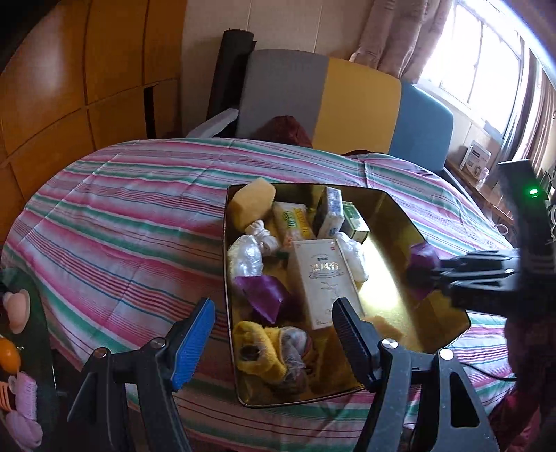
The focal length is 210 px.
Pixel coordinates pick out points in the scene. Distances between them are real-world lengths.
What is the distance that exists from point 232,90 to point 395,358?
1171 millimetres

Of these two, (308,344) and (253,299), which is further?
(253,299)

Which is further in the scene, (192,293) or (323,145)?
(323,145)

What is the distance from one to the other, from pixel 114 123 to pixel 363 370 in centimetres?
109.5

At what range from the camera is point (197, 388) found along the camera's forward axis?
15.6 centimetres

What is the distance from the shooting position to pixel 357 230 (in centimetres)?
27.5

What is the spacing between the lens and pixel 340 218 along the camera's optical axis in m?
0.25

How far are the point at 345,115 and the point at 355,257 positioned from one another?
34.68 inches

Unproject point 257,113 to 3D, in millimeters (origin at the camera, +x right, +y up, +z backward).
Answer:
(-77, 617, -887)

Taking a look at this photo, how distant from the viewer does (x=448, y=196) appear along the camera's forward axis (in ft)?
1.52

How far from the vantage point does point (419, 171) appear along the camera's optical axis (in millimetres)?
510

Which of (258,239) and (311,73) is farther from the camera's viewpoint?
(311,73)

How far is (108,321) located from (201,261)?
0.14 meters

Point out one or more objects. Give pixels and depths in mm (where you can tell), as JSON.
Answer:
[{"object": "striped bedcover", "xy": [122, 226], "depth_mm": 282}, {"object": "cream box", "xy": [321, 278], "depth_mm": 193}, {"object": "purple packet", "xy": [264, 296], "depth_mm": 191}, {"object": "wooden wardrobe", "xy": [70, 87]}, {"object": "shiny gold tray", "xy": [400, 223], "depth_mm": 307}]

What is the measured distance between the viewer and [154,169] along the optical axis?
16.13 inches

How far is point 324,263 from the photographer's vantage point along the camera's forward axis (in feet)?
0.67

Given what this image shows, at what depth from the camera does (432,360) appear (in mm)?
61

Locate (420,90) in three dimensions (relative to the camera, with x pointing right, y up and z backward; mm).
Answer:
(745, 768, -679)
